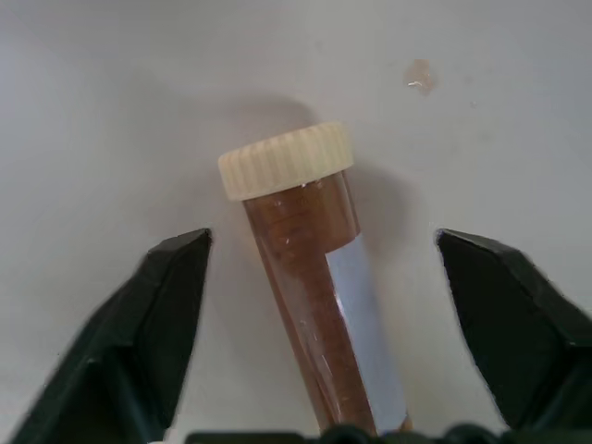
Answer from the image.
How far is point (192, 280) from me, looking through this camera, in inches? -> 3.5
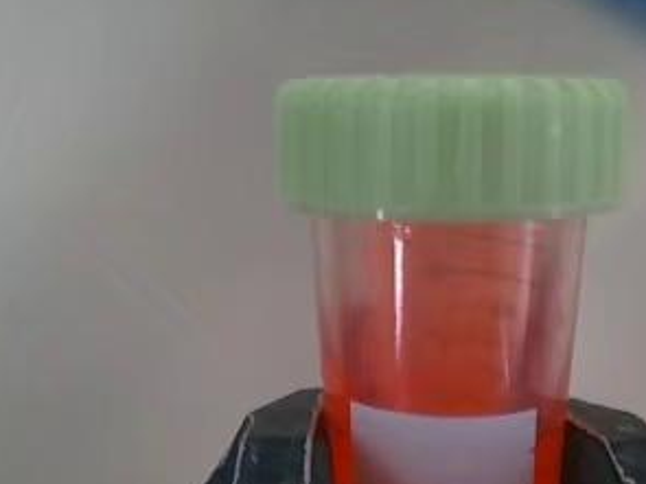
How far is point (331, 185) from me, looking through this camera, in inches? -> 3.2
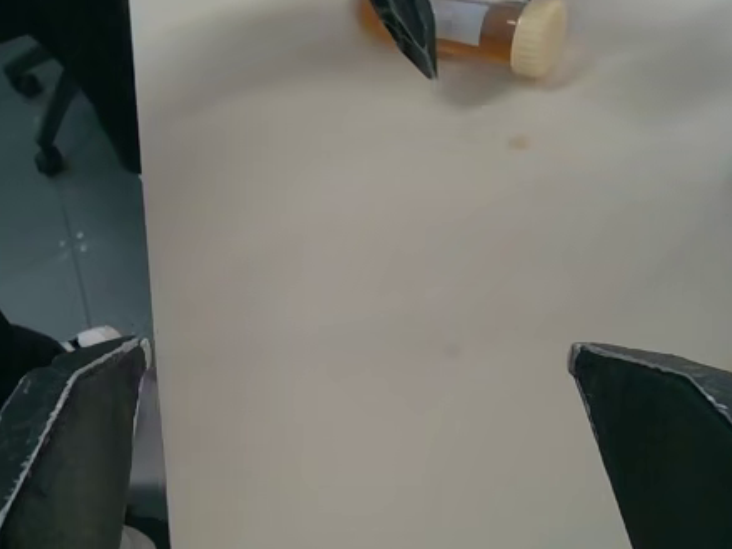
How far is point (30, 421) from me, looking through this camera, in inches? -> 2.5
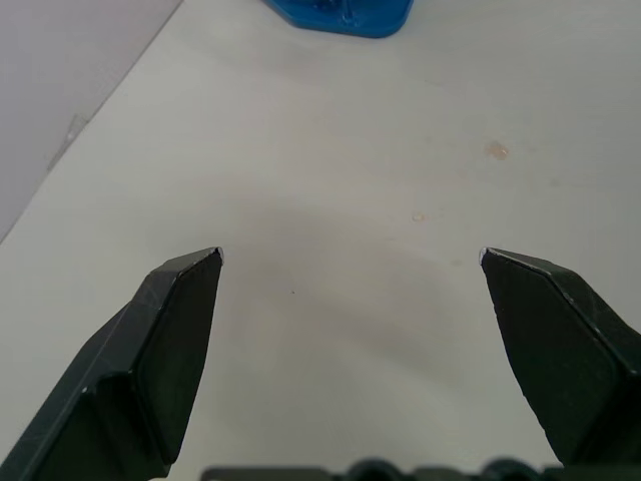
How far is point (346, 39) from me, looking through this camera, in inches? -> 9.3
